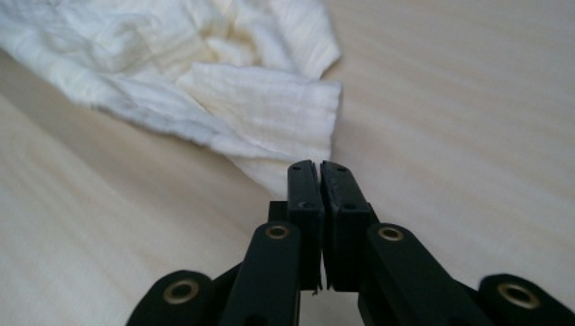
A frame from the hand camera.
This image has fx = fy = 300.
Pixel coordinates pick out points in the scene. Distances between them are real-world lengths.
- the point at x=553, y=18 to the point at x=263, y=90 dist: 0.23 m
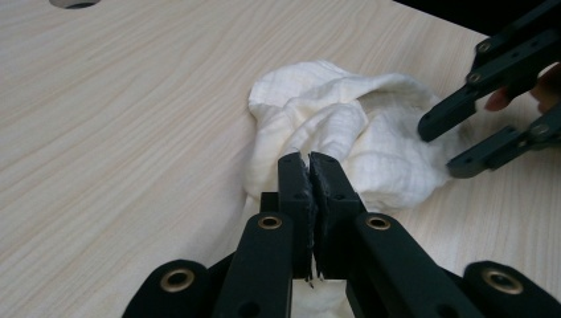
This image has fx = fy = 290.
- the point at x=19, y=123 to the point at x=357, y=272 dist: 0.25 m
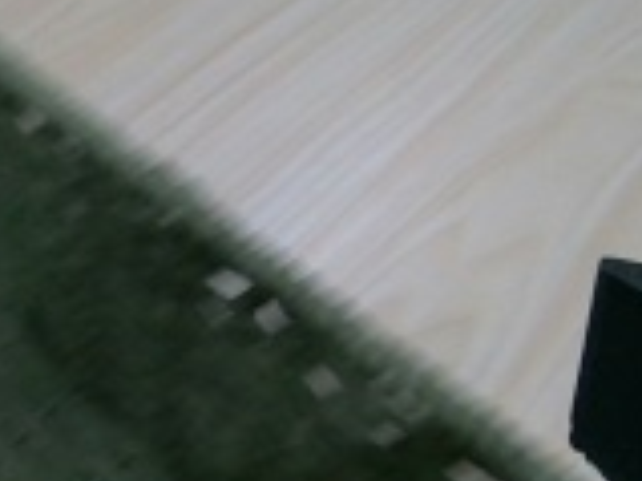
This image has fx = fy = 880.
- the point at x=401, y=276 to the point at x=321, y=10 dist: 0.13 m
